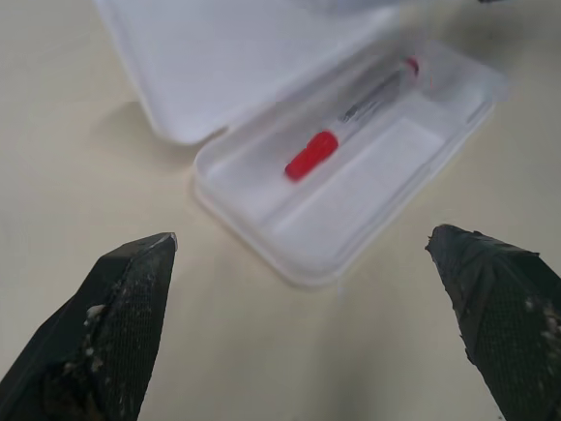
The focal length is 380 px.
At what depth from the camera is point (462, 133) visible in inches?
9.17

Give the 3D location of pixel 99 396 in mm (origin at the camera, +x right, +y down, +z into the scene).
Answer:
(-29, 29, 59)

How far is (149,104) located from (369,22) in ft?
0.550

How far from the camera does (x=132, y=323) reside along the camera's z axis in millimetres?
71

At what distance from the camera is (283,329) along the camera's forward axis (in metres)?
0.157

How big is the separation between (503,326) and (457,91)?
22.0 cm

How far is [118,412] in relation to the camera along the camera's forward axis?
65 millimetres

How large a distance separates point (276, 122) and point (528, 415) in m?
0.184

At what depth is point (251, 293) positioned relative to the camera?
16.6 centimetres

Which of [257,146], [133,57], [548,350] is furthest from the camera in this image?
[257,146]

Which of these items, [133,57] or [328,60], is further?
[328,60]

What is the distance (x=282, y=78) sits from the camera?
21.7 cm

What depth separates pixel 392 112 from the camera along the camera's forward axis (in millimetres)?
237

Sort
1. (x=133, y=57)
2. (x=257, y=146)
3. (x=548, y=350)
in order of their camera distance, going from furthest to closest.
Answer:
1. (x=257, y=146)
2. (x=133, y=57)
3. (x=548, y=350)

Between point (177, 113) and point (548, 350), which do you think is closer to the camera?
point (548, 350)

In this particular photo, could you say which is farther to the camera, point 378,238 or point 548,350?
point 378,238

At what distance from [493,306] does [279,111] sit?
0.558 ft

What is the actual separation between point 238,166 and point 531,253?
0.490 ft

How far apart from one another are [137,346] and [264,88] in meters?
0.167

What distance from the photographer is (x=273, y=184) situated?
0.655 ft

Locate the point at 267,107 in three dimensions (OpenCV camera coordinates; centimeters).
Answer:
(-0.7, -5.8, 21.5)

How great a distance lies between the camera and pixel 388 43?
27.3cm

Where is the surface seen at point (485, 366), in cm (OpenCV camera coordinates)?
(4.2, 3.2, 7.9)
